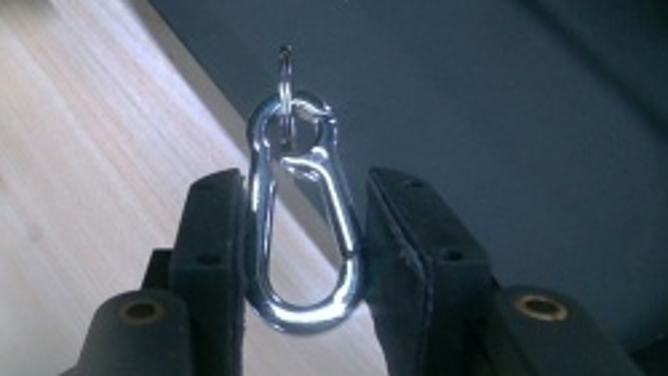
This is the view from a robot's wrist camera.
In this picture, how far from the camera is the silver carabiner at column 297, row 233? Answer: 21.0 centimetres
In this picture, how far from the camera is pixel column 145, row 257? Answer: 20.5 centimetres
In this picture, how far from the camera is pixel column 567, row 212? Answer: 21.7 centimetres
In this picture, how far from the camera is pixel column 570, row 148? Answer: 22.0 centimetres
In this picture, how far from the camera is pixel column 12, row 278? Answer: 20.1 centimetres
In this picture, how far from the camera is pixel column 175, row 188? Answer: 20.8 centimetres
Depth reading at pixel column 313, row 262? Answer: 20.9 centimetres
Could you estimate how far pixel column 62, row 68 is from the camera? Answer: 21.0 centimetres
